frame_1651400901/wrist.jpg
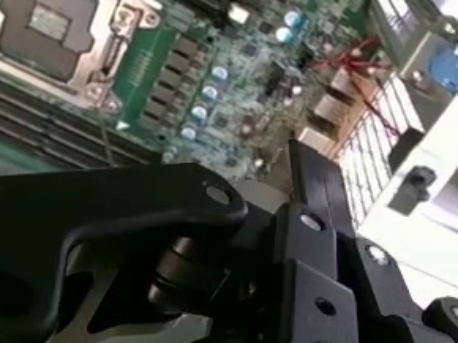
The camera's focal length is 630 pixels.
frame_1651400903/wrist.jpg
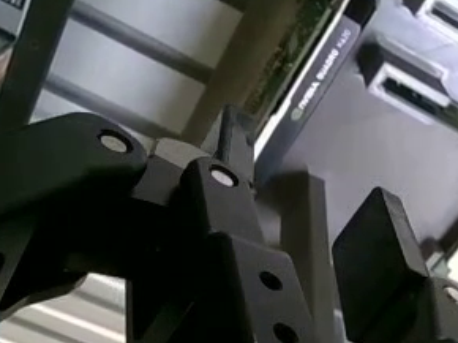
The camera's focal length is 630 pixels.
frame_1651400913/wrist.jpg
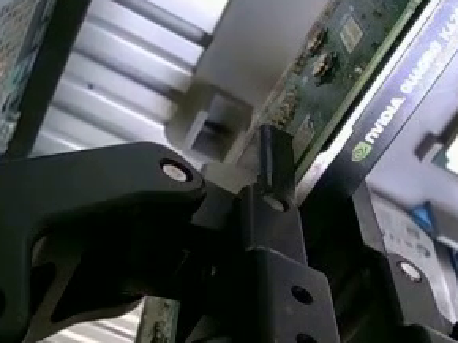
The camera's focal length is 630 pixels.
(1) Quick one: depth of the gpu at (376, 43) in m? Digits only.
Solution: 0.124
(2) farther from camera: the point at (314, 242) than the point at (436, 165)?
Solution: no
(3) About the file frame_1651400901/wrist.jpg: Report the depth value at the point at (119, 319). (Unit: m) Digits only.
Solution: 0.103
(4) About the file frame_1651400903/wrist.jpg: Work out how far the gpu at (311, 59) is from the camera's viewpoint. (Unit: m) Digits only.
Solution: 0.212
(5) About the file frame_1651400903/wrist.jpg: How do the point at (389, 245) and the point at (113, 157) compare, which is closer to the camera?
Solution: point at (113, 157)
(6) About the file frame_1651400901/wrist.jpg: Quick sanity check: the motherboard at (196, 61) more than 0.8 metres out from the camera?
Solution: no
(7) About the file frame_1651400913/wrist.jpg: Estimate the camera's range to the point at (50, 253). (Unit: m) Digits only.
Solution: 0.089
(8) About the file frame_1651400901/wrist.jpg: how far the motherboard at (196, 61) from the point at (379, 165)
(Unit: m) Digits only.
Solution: 0.142
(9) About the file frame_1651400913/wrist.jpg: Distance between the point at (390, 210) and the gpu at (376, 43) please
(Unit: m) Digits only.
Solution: 0.272
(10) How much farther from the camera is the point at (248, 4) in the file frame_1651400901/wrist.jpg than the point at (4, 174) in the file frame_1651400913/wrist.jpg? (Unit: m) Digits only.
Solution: 0.233
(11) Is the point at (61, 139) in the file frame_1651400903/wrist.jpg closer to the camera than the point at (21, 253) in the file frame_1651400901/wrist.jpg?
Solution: no
